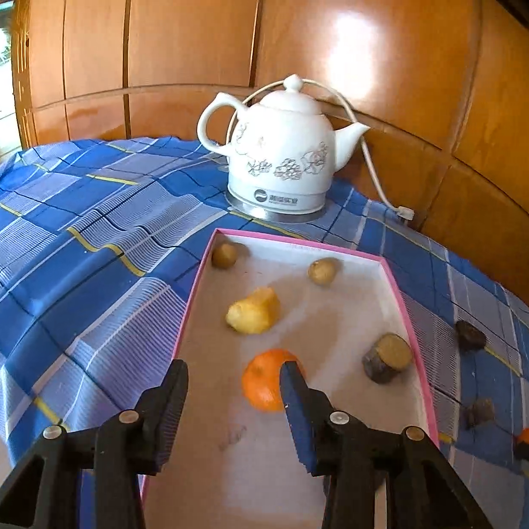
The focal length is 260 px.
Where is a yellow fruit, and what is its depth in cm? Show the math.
Location: (252, 315)
Edge pixels: (232, 327), (278, 299)
Size in the image = √((278 - 232)² + (327 - 299)²) = 54 px
Actual size ≈ 4.4 cm
Distance from the camera = focal length × actual size / size in the image = 260 × 4.4 / 54 = 21.2 cm
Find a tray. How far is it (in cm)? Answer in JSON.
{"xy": [233, 490], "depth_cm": 13.2}
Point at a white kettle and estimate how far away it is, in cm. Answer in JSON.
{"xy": [285, 152], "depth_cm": 27.7}
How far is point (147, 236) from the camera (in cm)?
28.7
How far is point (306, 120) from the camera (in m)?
0.260
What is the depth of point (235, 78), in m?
0.402
